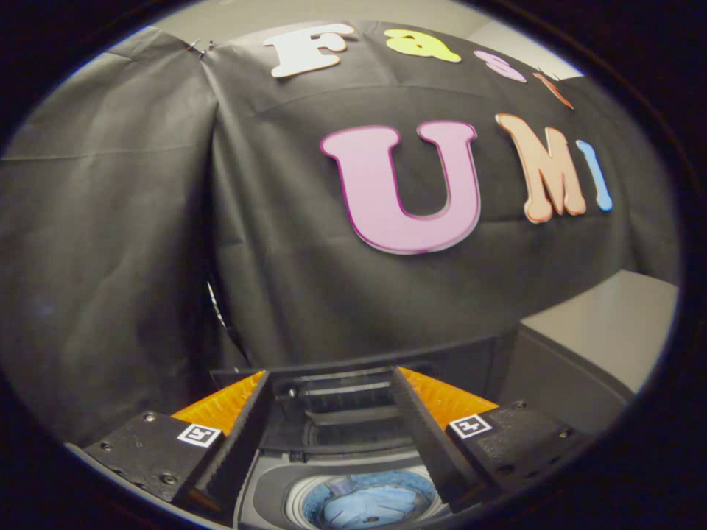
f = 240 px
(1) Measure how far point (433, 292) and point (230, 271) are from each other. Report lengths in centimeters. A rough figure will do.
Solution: roughly 40 centimeters
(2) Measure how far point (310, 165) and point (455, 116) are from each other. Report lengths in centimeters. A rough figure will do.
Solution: roughly 33 centimeters
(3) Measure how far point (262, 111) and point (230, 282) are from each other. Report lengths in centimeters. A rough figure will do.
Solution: roughly 44 centimeters
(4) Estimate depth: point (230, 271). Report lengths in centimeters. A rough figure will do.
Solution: roughly 44 centimeters
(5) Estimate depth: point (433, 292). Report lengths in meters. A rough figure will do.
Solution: roughly 0.44 meters
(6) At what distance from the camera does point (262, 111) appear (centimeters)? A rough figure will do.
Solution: roughly 40 centimeters
